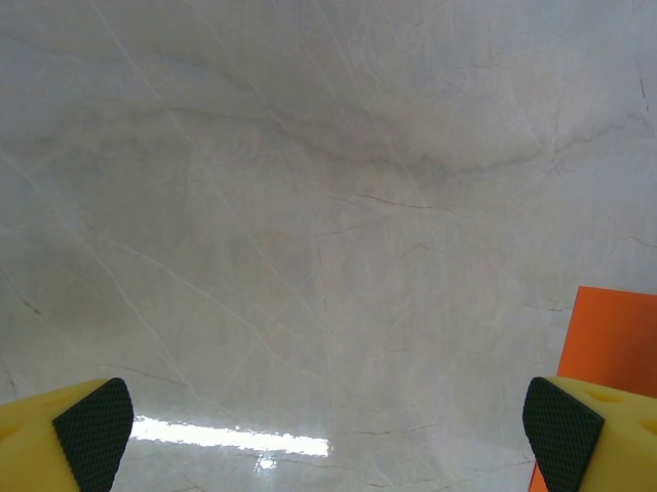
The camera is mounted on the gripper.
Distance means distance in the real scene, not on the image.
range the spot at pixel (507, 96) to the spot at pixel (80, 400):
6.7 in
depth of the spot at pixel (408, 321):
6.1 in
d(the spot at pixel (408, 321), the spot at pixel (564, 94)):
4.7 in
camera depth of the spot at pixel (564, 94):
6.7 in
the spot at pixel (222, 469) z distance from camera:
5.2 in
